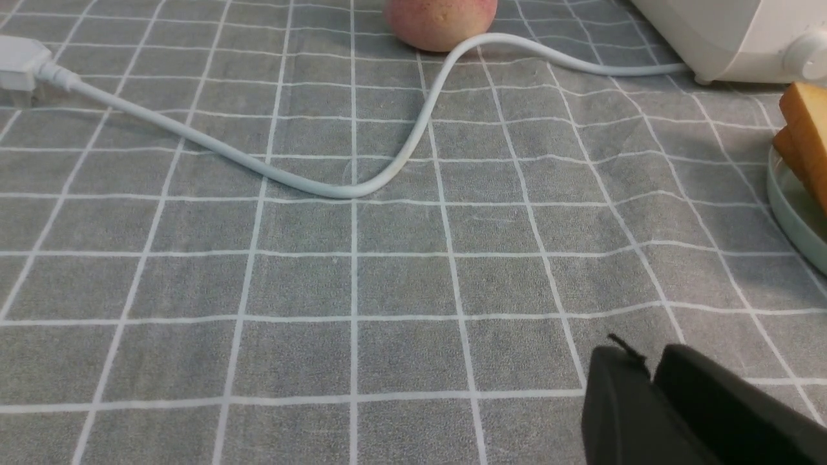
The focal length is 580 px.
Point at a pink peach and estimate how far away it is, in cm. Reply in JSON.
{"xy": [440, 22], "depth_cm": 38.9}
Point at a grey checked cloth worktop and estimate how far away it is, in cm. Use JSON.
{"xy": [258, 270], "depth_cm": 25.8}
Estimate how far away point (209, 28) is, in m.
0.408
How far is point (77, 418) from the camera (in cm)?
19.8
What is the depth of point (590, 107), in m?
0.401
